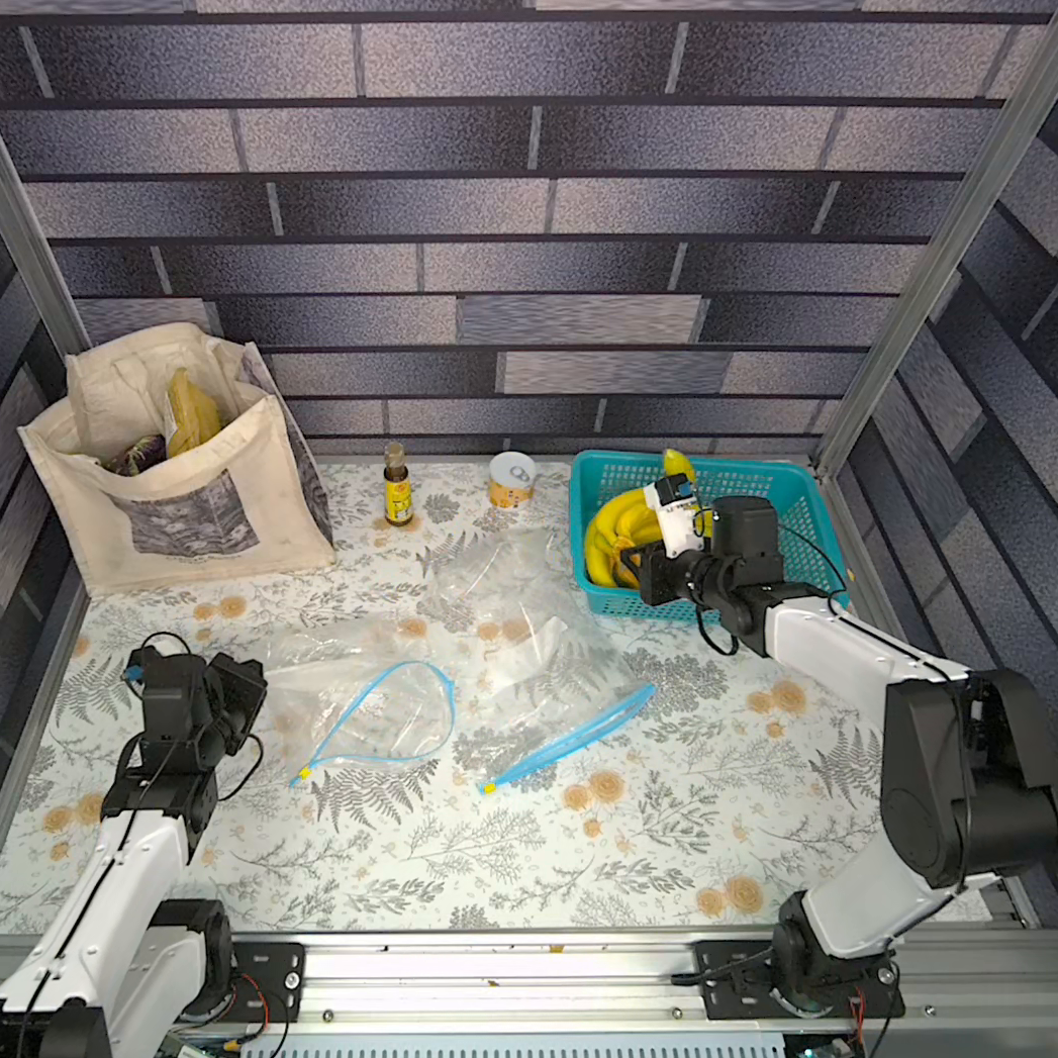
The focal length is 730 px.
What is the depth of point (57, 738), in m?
0.924
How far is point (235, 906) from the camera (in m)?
0.807
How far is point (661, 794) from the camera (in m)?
0.885
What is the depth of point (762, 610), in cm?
68.1
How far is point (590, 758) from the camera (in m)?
0.912
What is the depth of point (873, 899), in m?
0.576
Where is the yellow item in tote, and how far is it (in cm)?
(198, 414), 96.9 cm
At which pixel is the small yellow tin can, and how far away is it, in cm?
(510, 473), 113.7 cm
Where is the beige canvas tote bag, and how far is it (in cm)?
(174, 457), 85.5 cm
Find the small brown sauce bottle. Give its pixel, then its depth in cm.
(398, 477), 107.7 cm
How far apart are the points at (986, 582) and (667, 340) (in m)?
0.523
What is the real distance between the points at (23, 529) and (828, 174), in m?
1.127
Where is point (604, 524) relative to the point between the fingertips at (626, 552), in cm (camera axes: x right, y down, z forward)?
-2.0, -3.5, 3.3
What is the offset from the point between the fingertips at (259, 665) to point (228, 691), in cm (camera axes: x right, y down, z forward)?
-0.6, 0.8, -10.4
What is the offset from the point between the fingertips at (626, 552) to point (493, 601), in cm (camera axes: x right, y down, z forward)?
-16.4, 7.4, 10.0
